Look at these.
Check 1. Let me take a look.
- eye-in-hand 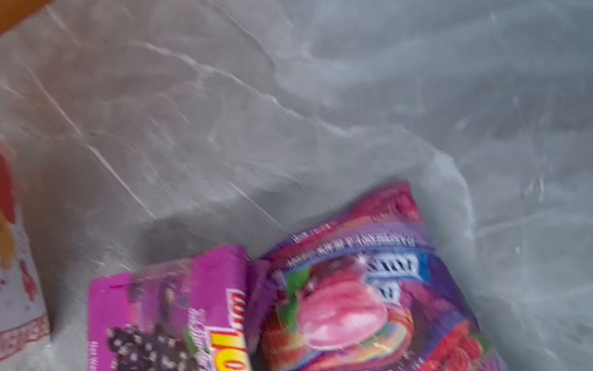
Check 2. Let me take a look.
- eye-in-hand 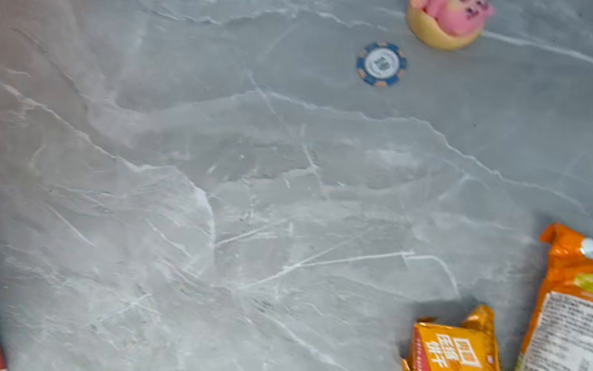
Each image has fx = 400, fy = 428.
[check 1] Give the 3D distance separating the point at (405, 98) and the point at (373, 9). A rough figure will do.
It comes to 7 cm.
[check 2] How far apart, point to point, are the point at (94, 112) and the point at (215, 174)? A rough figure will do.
Around 14 cm.
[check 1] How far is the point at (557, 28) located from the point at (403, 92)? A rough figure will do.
It's about 9 cm.
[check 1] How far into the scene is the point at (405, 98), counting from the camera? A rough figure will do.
About 30 cm.
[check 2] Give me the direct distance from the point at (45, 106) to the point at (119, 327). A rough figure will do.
Around 23 cm, point to point.
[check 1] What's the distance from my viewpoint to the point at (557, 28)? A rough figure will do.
Approximately 28 cm.
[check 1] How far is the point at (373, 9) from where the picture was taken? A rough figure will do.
33 cm.
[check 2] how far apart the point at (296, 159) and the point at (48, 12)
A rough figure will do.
About 32 cm apart.
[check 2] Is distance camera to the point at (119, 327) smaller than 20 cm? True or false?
False
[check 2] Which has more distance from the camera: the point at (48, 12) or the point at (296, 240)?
The point at (48, 12) is farther.
